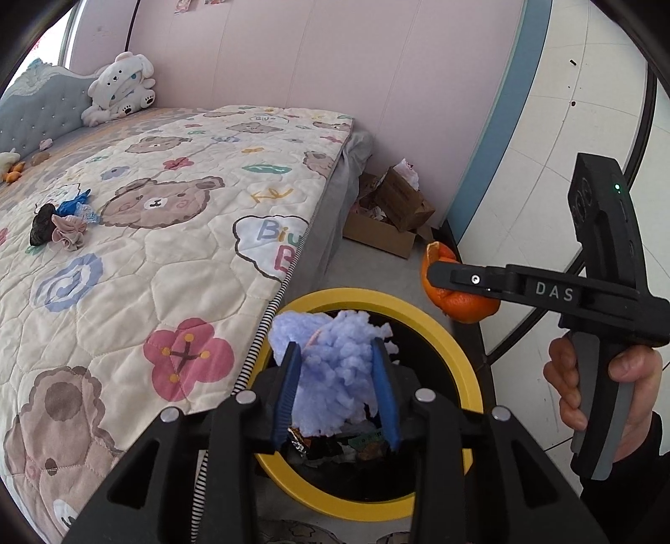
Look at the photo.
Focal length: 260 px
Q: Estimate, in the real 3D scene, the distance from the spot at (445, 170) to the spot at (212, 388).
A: roughly 168.3 cm
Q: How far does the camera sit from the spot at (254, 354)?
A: roughly 22.3 cm
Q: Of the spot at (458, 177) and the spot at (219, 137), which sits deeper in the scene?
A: the spot at (458, 177)
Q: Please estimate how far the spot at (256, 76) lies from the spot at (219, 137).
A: roughly 101.3 cm
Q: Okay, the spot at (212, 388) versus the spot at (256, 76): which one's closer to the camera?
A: the spot at (212, 388)
